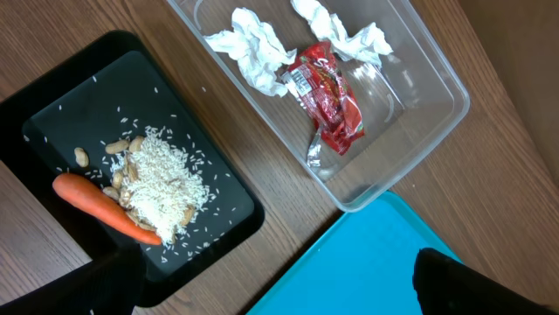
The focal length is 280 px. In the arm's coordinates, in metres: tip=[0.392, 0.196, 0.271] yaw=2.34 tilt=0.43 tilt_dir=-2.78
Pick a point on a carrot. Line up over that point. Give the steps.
Carrot: at (76, 189)
Where the gripper would land: (242, 170)
Gap right in the picture ≈ -0.183 m
Gap up in the picture ≈ -0.015 m
Picture right, in the arm's axes = (cos(yaw), sin(yaw)) = (cos(2.34), sin(2.34)) = (-0.696, 0.718)
Picture up, in the arm's axes = (-sin(yaw), cos(yaw)) = (-0.718, -0.696)
Move = gap right × picture right + gap up × picture up = -0.183 × (-0.696, 0.718) + (-0.015) × (-0.718, -0.696) = (0.138, -0.121) m
New position = tip + move = (0.392, 0.196) + (0.138, -0.121) = (0.530, 0.075) m
Distance to move = √(0.138² + (-0.121)²) = 0.184 m
Lined up before moving (within 0.02 m)? 0.184 ≥ 0.02, so no
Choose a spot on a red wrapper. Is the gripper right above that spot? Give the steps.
Red wrapper: at (315, 80)
Where the gripper would land: (242, 170)
Gap right in the picture ≈ 0.087 m
Gap up in the picture ≈ 0.112 m
Picture right, in the arm's axes = (cos(yaw), sin(yaw)) = (cos(2.34), sin(2.34)) = (-0.696, 0.718)
Picture up, in the arm's axes = (-sin(yaw), cos(yaw)) = (-0.718, -0.696)
Move = gap right × picture right + gap up × picture up = 0.087 × (-0.696, 0.718) + 0.112 × (-0.718, -0.696) = (-0.141, -0.015) m
New position = tip + move = (0.392, 0.196) + (-0.141, -0.015) = (0.251, 0.181) m
Distance to move = √((-0.141)² + (-0.015)²) = 0.142 m
Lined up (within 0.02 m)? 0.142 ≥ 0.02, so no
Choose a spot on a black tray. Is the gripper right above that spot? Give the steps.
Black tray: at (107, 86)
Where the gripper would land: (242, 170)
Gap right in the picture ≈ -0.157 m
Gap up in the picture ≈ 0.102 m
Picture right, in the arm's axes = (cos(yaw), sin(yaw)) = (cos(2.34), sin(2.34)) = (-0.696, 0.718)
Picture up, in the arm's axes = (-sin(yaw), cos(yaw)) = (-0.718, -0.696)
Move = gap right × picture right + gap up × picture up = -0.157 × (-0.696, 0.718) + 0.102 × (-0.718, -0.696) = (0.036, -0.184) m
New position = tip + move = (0.392, 0.196) + (0.036, -0.184) = (0.428, 0.012) m
Distance to move = √(0.036² + (-0.184)²) = 0.187 m
Lined up (within 0.02 m)? 0.187 ≥ 0.02, so no
